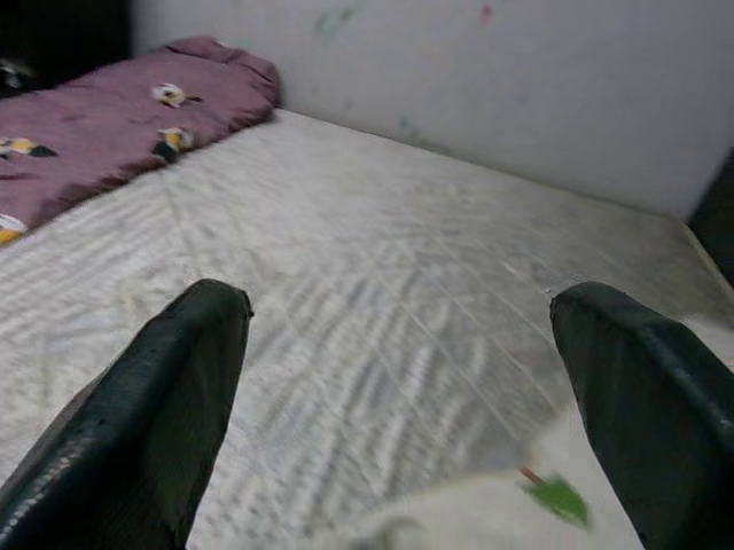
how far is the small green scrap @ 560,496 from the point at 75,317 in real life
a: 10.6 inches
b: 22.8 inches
b: 22.8 inches
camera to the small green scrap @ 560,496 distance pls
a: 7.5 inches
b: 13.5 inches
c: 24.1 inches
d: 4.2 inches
b: 13.5 inches
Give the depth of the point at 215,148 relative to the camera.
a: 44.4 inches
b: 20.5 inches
a: 44.4 inches
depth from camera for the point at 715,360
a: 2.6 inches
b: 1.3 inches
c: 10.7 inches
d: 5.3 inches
a: 2.6 inches
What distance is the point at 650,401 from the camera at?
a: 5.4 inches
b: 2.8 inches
b: 2.8 inches
